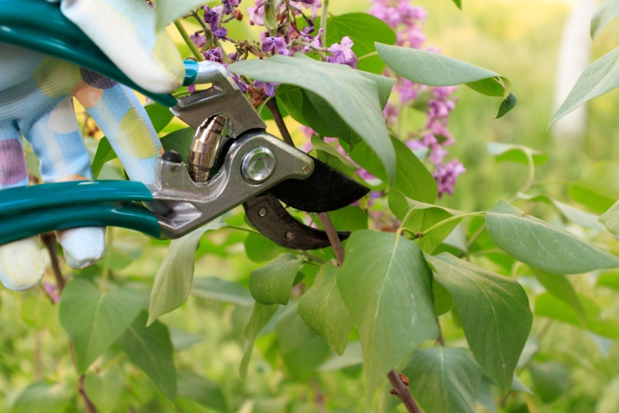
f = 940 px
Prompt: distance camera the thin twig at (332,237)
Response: 46.7 cm

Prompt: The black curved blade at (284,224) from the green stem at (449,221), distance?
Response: 8.0 cm

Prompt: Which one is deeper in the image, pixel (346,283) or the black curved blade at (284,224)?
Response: the black curved blade at (284,224)

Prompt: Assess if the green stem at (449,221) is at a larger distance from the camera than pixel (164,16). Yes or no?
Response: yes

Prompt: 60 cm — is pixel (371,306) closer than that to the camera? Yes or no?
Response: yes

